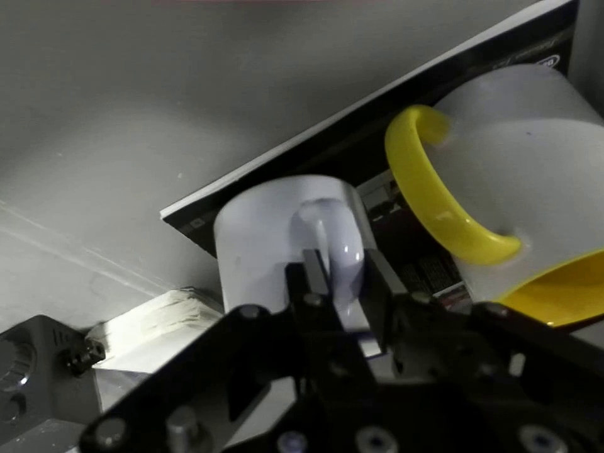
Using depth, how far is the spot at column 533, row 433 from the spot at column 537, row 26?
0.180 m
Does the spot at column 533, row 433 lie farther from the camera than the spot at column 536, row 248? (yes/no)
No
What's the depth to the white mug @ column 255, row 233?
0.187 m
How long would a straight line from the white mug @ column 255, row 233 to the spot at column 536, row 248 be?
0.107 m
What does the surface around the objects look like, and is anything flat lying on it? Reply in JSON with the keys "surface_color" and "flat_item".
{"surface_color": "grey", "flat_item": "a dark printed item with a pale edge, beneath the mugs"}
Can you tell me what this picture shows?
A black mechanical gripper reaches around the handle of a white mug, next to another white mug with a yellow handle and yellow interior.
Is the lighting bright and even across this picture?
No, it's fairly dim and uneven, with dark shadows toward the bottom.
